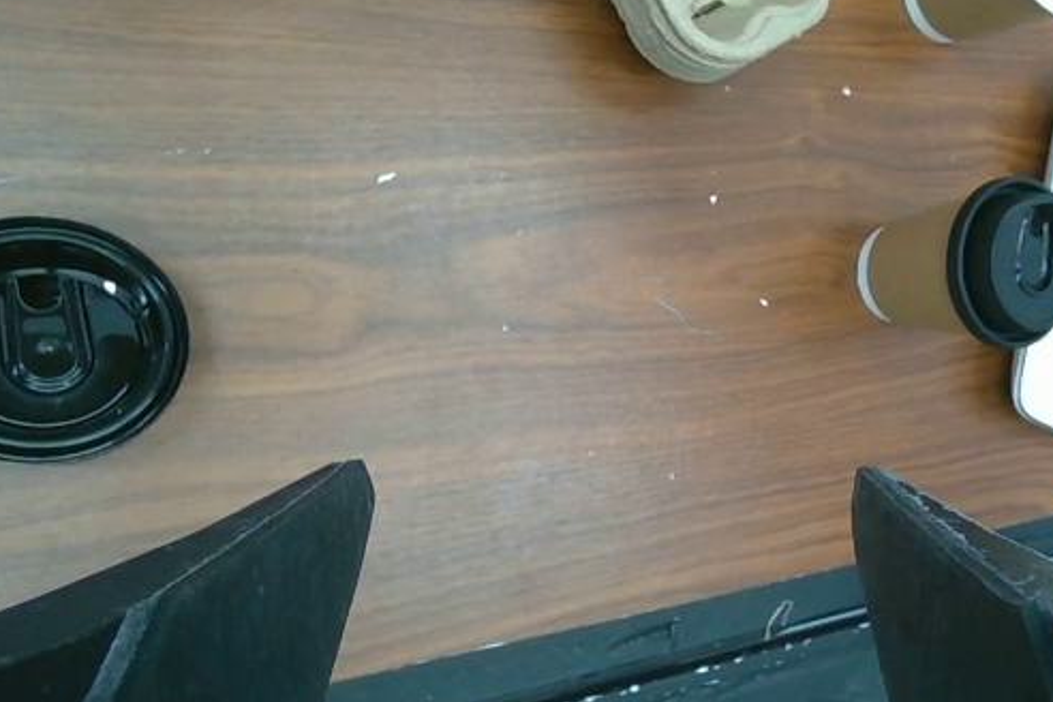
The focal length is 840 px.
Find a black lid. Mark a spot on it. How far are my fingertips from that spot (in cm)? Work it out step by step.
Where the fingertips would meet: at (607, 487), depth ≈ 14.8 cm
Black lid: at (71, 326), depth ≈ 31.2 cm
Ahead = object depth - fingertip depth = 31.2 - 14.8 = 16.4 cm
Right of the fingertips ≈ -21.2 cm
Down from the fingertips ≈ -3.3 cm
Total distance = √(ahead² + right² + down²) = √(16.4² + (-21.2)² + (-3.3)²) = 27.0 cm
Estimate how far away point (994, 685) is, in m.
0.088
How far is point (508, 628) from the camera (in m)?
0.411
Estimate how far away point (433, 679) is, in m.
0.395
